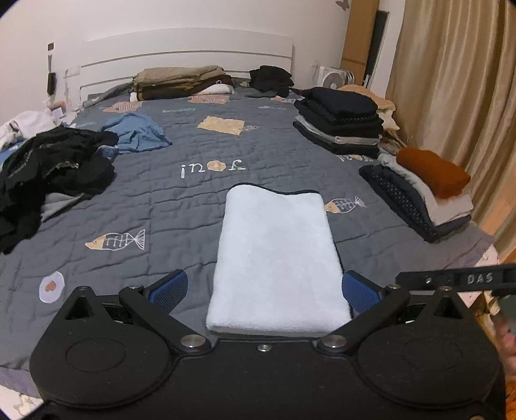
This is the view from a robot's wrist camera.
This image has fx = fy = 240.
Determine whether the white plush towel at [278, 276] is narrower than 40cm.
(A) No
(B) Yes
=> (B)
Checking: how far is the blue garment at [138, 133] from my camera right now?
(A) 32.1cm
(B) 77.6cm
(C) 49.9cm
=> (B)
Report the depth value at the white plush towel at [278, 276].
(A) 53.9cm
(B) 36.6cm
=> (B)
If I'm looking through this camera, how far away is the grey quilted bedspread at [180, 210]?
(A) 53.0cm
(B) 93.2cm
=> (A)
